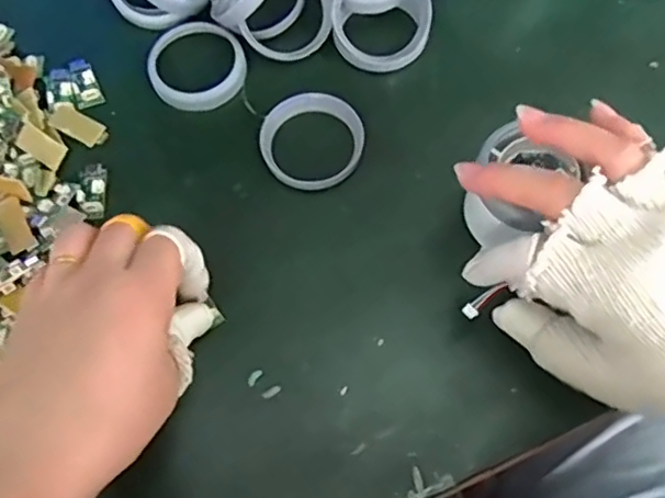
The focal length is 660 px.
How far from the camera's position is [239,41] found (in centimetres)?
41.1

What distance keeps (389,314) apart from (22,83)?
26.4cm

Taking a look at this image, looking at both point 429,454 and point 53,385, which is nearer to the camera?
point 53,385

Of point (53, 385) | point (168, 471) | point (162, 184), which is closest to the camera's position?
point (53, 385)

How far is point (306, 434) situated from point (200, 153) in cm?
17.6

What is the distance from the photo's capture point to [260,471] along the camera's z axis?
0.32 metres

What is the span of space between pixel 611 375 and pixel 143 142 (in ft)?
0.93

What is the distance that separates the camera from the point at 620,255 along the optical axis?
10.32 inches

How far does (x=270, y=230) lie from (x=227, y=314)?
0.173 ft

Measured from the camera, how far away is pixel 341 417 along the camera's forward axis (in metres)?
0.33

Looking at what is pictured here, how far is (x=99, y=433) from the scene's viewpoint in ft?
0.85

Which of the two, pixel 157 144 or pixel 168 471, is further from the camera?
pixel 157 144

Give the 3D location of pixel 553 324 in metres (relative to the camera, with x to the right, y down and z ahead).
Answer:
(0.100, 0.034, 0.300)

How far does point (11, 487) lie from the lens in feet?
0.75

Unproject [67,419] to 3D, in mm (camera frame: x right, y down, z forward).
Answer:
(-99, 64, 248)

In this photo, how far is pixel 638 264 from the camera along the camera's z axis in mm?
256

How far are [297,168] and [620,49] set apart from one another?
0.691 ft

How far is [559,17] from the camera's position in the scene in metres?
0.42

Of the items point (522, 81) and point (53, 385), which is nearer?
point (53, 385)

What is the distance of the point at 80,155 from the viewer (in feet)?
1.27

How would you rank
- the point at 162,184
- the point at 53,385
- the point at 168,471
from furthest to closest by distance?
the point at 162,184, the point at 168,471, the point at 53,385

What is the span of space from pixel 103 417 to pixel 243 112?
0.688ft

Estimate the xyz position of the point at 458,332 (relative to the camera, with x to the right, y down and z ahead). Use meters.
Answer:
(0.065, 0.043, 0.342)
